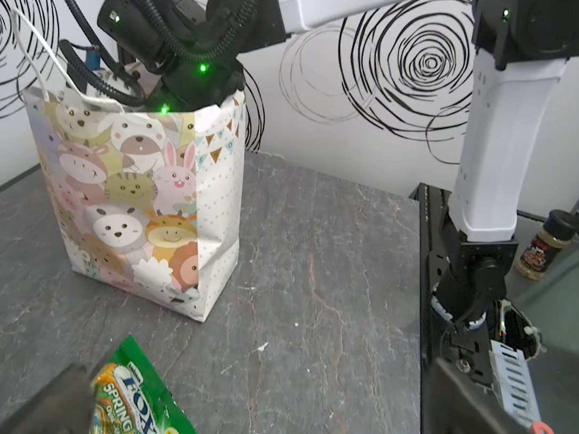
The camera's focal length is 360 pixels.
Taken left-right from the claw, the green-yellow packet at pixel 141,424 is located 4.3 in to the left.
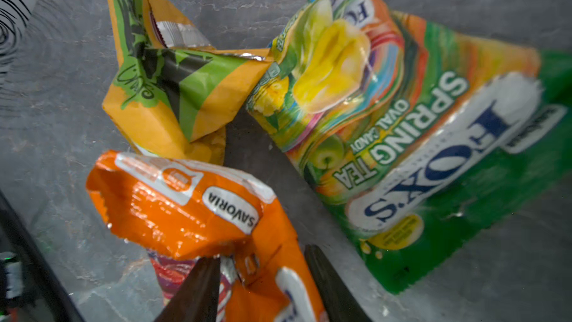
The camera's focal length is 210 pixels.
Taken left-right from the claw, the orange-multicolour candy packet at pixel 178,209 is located 1.1 in to the left.
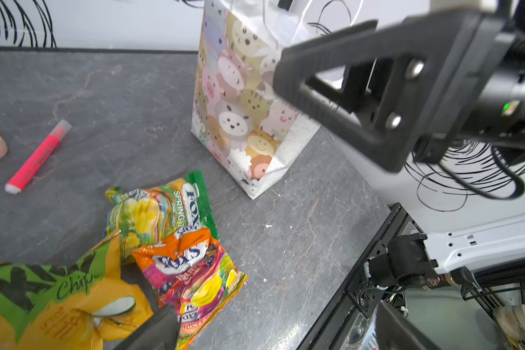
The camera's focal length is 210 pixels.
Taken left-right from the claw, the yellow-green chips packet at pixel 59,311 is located 8.2 in to the left.
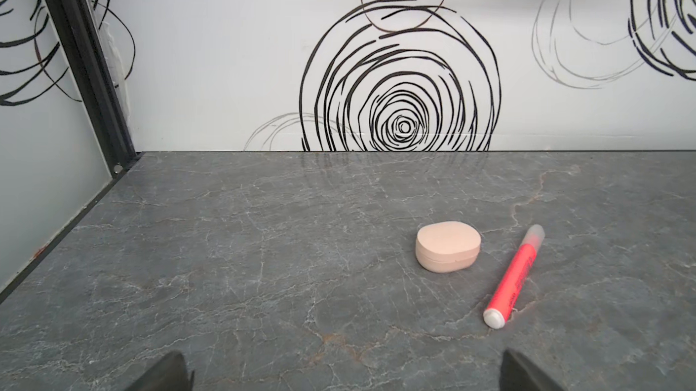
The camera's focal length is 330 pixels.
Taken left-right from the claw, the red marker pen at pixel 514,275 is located 5.6 in to the right.
